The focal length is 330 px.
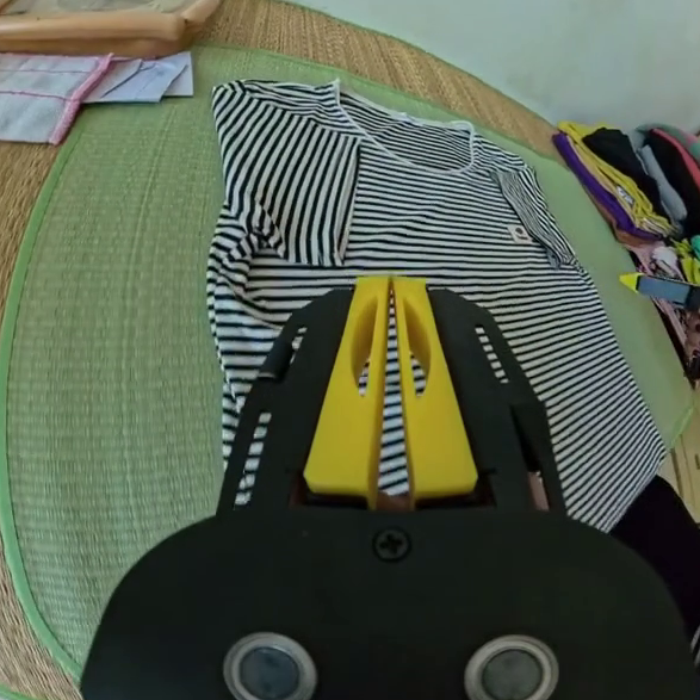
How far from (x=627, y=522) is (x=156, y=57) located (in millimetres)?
1188

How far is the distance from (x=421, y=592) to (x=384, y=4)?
1126 mm

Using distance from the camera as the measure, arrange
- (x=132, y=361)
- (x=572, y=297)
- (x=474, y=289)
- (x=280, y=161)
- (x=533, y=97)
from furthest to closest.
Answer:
(x=533, y=97), (x=572, y=297), (x=474, y=289), (x=280, y=161), (x=132, y=361)

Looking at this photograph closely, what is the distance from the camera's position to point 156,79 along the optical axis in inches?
13.68

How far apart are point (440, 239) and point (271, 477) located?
47.5 centimetres

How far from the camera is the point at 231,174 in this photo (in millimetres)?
354

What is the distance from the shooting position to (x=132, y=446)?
0.249 m

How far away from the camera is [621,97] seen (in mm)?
868

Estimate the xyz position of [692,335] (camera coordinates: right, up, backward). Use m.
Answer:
(1.118, -0.011, -0.733)

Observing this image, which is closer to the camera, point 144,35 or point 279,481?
point 279,481

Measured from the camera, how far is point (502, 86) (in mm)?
886

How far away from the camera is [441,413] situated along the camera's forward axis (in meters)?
0.078

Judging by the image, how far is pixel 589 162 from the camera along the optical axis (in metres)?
0.842

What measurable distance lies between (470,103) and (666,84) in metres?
1.228

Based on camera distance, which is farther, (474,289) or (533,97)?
(533,97)

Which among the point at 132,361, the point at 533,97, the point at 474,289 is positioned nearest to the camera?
the point at 132,361

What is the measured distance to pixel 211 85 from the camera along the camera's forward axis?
39.6 centimetres

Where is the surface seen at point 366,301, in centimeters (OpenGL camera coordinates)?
(0.5, 1.6, -10.9)

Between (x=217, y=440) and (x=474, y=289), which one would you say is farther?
(x=474, y=289)

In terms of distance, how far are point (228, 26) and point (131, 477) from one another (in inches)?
30.85

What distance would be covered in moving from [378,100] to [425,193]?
25.8cm

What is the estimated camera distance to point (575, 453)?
43.8 cm

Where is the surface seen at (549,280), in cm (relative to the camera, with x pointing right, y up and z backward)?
(38.6, 12.5, -56.6)
